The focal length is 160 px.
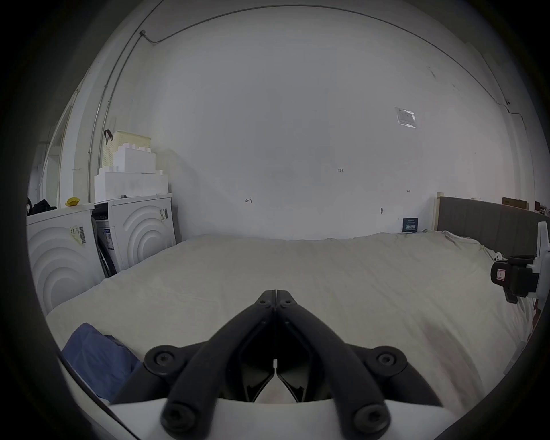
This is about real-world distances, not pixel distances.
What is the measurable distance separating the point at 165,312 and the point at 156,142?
1458 mm

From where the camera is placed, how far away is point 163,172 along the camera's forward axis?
3.768 ft

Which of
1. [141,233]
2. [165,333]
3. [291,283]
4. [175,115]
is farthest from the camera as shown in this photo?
[175,115]

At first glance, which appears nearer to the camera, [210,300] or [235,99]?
[210,300]

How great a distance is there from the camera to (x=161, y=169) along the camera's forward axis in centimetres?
114.4

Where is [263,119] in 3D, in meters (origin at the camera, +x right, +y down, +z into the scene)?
(-0.081, -0.719, 1.009)

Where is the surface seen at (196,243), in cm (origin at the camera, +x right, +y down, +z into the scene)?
(-49.9, 14.2, 94.5)

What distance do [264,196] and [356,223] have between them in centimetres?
68.4

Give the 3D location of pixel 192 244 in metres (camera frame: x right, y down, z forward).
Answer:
(-0.518, 0.147, 0.922)

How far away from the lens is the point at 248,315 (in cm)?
7.8

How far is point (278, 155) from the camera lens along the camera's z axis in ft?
3.44

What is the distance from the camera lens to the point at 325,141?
3.285 ft

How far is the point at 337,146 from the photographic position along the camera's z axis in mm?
999

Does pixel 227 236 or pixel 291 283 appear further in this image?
pixel 227 236

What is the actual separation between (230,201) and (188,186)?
38.5cm

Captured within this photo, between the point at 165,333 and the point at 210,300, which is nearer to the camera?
the point at 165,333

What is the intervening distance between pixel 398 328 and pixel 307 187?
37.30 inches

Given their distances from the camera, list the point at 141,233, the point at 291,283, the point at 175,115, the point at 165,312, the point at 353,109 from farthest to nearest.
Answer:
the point at 175,115, the point at 353,109, the point at 141,233, the point at 291,283, the point at 165,312

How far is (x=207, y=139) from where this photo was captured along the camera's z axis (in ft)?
3.51

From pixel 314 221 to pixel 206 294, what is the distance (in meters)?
0.85

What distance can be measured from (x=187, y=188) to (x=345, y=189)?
118.4 cm

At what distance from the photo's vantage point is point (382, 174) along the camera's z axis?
3.276 feet

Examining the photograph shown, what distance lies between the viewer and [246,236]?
3.814 feet
